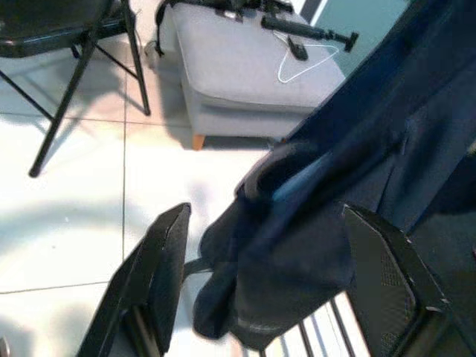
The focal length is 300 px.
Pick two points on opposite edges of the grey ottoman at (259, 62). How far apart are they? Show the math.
True span ≈ 38.2 cm
Edge pixels: (253, 16), (271, 137)
Span in pixels = √((271 - 253)² + (137 - 16)²) = 122 px
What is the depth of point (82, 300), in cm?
67.2
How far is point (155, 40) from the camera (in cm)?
102.8
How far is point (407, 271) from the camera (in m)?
0.073
